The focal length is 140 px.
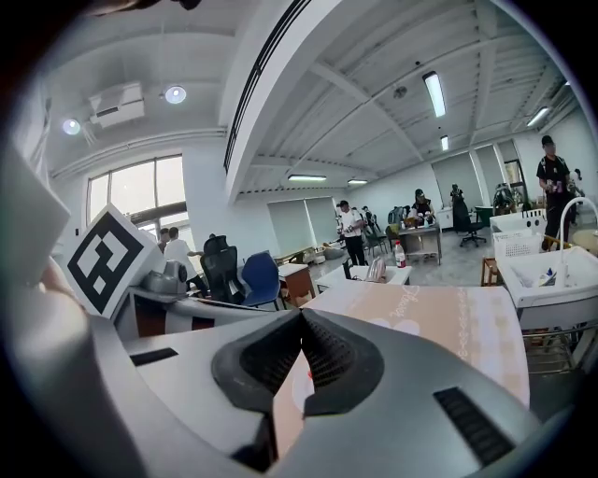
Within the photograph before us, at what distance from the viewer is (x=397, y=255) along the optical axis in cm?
89.8

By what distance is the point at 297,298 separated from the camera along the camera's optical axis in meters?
1.941

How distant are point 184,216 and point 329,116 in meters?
4.416

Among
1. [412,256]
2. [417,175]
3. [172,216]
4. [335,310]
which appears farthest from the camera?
[417,175]

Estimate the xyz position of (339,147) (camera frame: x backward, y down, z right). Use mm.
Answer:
(-2817, -2111, 857)

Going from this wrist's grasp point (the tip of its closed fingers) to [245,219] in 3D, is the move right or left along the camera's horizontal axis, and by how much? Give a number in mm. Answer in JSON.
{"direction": "left", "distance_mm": 1719}

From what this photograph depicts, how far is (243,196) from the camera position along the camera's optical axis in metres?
4.088

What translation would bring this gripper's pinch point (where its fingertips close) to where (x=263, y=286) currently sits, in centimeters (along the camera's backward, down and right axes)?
(-148.1, 50.1, -44.3)

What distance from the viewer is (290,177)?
10.253 feet

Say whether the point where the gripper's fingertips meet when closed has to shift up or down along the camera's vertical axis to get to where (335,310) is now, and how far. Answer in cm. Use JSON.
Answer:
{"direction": "down", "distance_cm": 18.5}

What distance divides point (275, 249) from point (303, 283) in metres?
2.655

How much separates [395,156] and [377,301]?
493.0cm

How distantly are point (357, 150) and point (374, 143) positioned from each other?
0.453 meters

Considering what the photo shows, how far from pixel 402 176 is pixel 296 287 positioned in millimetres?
5159

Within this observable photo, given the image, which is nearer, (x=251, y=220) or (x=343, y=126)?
(x=343, y=126)

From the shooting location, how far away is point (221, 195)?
3778 mm

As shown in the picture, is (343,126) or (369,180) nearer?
(343,126)

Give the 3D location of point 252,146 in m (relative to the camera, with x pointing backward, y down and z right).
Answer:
(-1.788, -1.376, -0.725)

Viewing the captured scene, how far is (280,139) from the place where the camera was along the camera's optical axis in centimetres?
217.5

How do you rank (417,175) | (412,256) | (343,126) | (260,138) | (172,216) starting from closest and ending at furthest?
(260,138)
(343,126)
(412,256)
(172,216)
(417,175)

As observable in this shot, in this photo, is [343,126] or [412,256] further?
[412,256]

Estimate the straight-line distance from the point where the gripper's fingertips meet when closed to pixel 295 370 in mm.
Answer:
271

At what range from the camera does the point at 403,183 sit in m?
4.159

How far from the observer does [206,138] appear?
3535 millimetres

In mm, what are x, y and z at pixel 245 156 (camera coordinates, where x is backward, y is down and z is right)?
(-1972, -1331, -907)

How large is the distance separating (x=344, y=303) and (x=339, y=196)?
562.7cm

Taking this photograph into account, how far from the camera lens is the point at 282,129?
193.0 centimetres
